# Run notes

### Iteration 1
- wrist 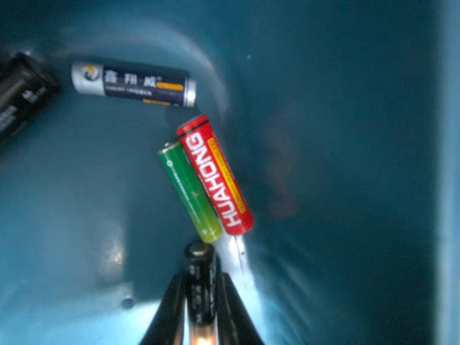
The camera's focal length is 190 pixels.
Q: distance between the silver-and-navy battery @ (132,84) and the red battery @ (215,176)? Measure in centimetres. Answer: about 4.2 centimetres
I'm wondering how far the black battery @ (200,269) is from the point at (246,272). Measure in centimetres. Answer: about 2.9 centimetres
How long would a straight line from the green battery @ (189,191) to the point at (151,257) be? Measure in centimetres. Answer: about 3.6 centimetres

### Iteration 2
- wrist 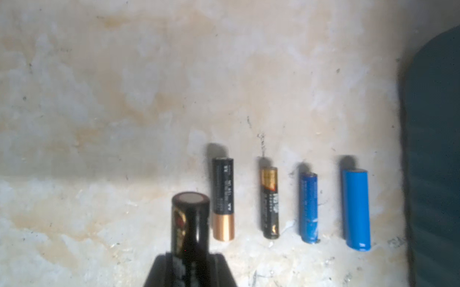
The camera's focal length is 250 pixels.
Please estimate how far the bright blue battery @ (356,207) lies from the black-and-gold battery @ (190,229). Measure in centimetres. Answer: about 13.4 centimetres
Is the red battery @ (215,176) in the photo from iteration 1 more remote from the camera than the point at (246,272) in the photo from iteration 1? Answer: no
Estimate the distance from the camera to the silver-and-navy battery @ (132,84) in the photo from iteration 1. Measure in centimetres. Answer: about 6.3 centimetres
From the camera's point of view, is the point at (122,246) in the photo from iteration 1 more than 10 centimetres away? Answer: no
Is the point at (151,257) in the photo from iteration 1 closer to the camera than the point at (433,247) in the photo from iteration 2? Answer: yes
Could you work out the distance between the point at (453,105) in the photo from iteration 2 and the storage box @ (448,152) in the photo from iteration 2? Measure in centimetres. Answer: about 2.5 centimetres
